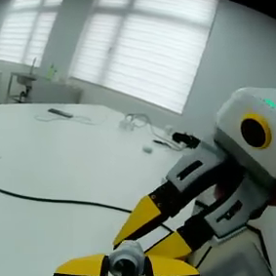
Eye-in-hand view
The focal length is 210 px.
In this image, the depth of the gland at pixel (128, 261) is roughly 10 cm.
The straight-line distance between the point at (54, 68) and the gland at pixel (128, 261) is 342 cm.
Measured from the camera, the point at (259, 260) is 23 cm away.
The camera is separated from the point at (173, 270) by 8 cm.
